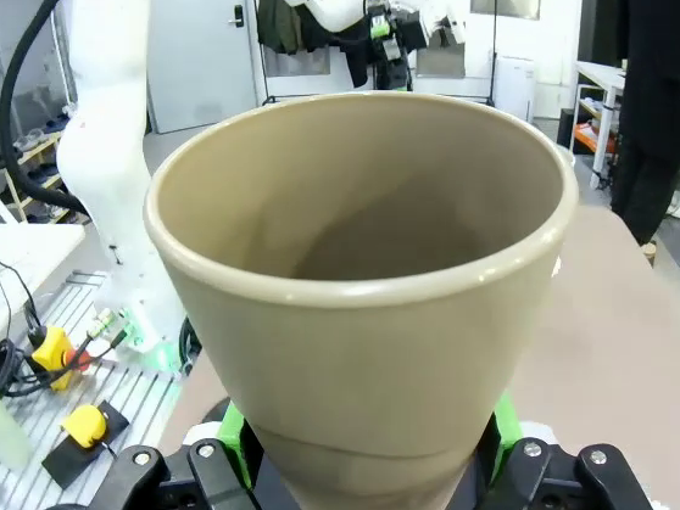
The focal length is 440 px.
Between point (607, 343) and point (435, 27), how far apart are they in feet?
1.75

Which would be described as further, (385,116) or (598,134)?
(598,134)

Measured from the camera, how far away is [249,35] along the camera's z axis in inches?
138.24

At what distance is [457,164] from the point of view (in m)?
0.11

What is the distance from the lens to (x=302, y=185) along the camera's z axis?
0.12 m

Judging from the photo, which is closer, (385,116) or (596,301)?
(385,116)

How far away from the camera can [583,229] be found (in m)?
0.62

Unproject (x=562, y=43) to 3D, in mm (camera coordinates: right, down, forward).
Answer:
(1902, -1856, 3192)

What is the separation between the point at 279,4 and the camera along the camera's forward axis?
3.15 metres

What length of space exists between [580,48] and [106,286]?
4.01 m

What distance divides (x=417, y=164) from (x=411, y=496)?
0.09 m

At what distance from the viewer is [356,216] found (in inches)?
4.99

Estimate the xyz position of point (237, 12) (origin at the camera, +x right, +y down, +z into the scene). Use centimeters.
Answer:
(-91.6, -210.8, 339.3)

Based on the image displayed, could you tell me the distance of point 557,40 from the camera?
319.1 cm

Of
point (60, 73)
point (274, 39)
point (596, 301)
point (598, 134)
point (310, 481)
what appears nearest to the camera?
point (310, 481)

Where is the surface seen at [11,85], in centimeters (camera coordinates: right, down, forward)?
(-45.5, -23.3, 45.7)

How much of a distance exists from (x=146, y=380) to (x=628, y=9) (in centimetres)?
228.9

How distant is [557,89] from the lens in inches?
136.17

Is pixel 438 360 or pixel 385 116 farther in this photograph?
pixel 385 116

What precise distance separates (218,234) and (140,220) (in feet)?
1.76

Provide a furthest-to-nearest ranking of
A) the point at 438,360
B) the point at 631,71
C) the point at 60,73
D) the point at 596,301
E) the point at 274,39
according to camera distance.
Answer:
1. the point at 274,39
2. the point at 60,73
3. the point at 631,71
4. the point at 596,301
5. the point at 438,360

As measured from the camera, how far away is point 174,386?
0.62 m

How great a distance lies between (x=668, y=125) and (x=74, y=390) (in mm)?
2125
